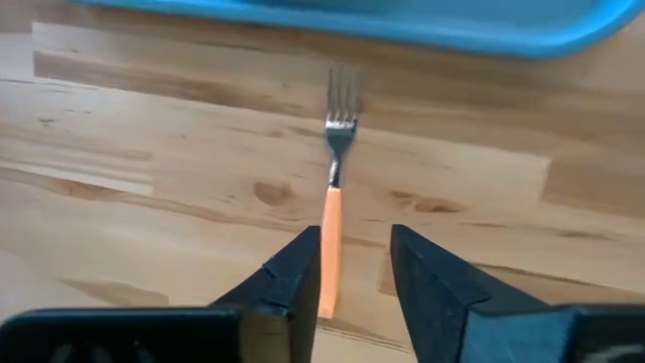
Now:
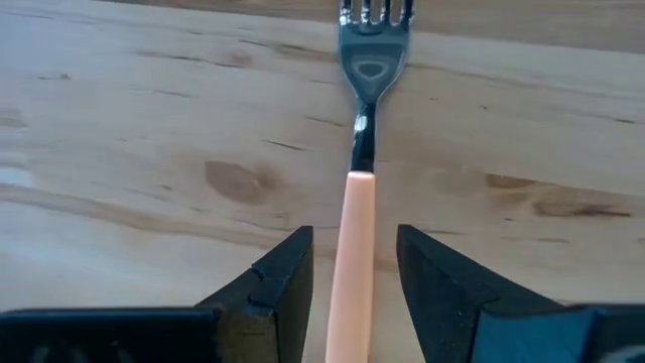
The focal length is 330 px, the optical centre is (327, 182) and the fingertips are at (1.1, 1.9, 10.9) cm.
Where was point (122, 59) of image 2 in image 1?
[217, 130]
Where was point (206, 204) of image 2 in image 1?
[251, 205]
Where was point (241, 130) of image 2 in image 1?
[274, 167]
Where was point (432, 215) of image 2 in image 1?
[368, 211]
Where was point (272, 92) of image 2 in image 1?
[291, 149]
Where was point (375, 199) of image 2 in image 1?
[341, 202]
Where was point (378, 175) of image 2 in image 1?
[342, 190]
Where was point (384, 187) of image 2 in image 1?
[345, 196]
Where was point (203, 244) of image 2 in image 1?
[246, 229]
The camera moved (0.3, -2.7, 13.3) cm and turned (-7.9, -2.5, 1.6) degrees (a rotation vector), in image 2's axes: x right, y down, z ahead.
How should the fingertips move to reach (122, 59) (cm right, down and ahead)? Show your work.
In image 1: (217, 130)
Lens distortion: small
Corrected for the turn = (217, 130) rotated by (7.9, 2.5, -1.6) degrees = (228, 86)
Shift in x = 228 - 122 = 106 px
Pixels from centre = 228 - 327 = -99 px
Depth = (focal length * move right - pixels from centre * move ahead) / shift = (330 * 0.3 - (-99) * 13.3) / 106 = (99 - (-1316.7)) / 106 = 1415.7 / 106 = 13.4 cm
Right of the camera = (x - centre x) * depth / focal length = (122 - 327) * 13.4 / 330 = -8.3 cm
Down from the camera = (y - centre y) * depth / focal length = (59 - 182) * 13.4 / 330 = -5.0 cm
Offset = (right, down, depth) - fingertips = (-8.3, -5.0, 13.4) - (1.1, 1.9, 10.9) = (-9.4, -6.9, 2.5) cm
Is that point where the fingertips would close? no
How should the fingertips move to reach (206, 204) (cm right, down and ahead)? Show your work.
In image 1: (251, 205)
Lens distortion: small
Corrected for the turn = (251, 205) rotated by (7.9, 2.5, -1.6) degrees = (266, 161)
Shift in x = 266 - 206 = 60 px
Pixels from centre = 266 - 327 = -61 px
Depth = (focal length * move right - pixels from centre * move ahead) / shift = (330 * 0.3 - (-61) * 13.3) / 60 = (99 - (-811.3)) / 60 = 910.3 / 60 = 15.2 cm
Right of the camera = (x - centre x) * depth / focal length = (206 - 327) * 15.2 / 330 = -5.6 cm
Down from the camera = (y - centre y) * depth / focal length = (204 - 182) * 15.2 / 330 = 1.0 cm
Offset = (right, down, depth) - fingertips = (-5.6, 1.0, 15.2) - (1.1, 1.9, 10.9) = (-6.7, -0.9, 4.3) cm
Is that point where the fingertips would close? no
